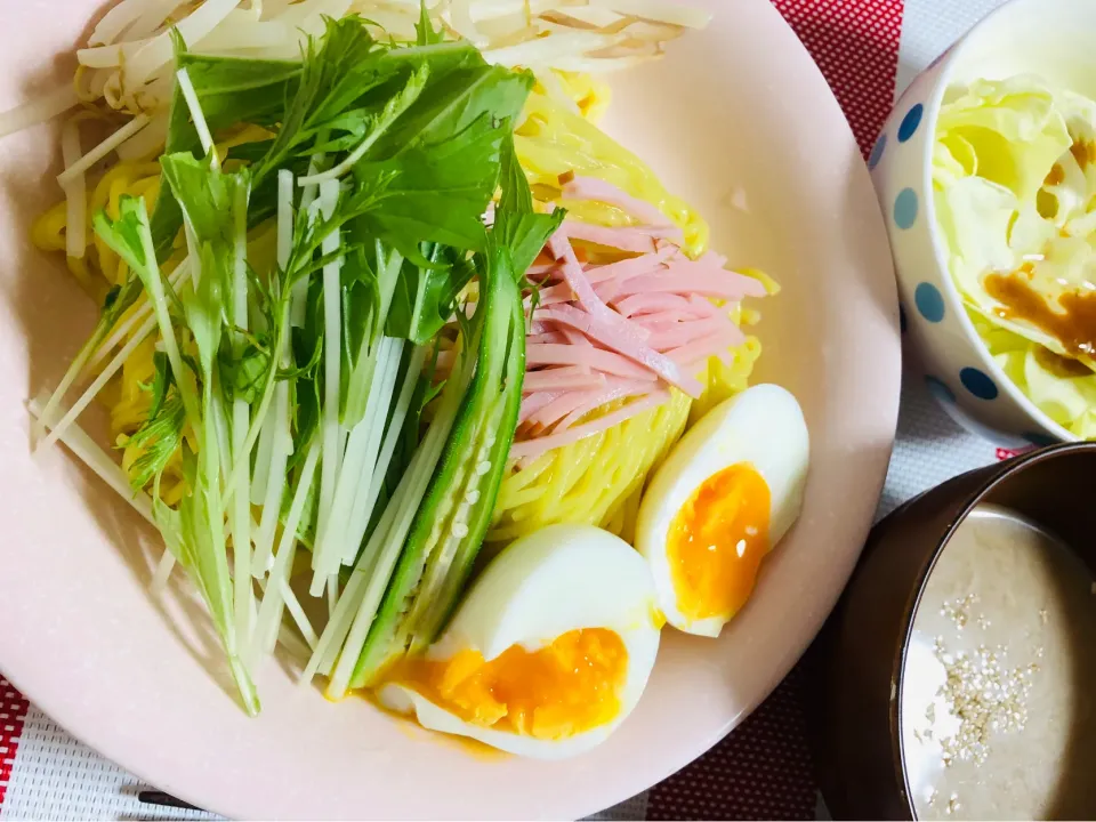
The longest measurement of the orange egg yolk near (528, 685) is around 0.04 metres.
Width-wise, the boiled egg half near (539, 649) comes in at 0.04 metres.
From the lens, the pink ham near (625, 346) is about 0.24 metres away.
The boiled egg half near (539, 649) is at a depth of 0.23 metres.
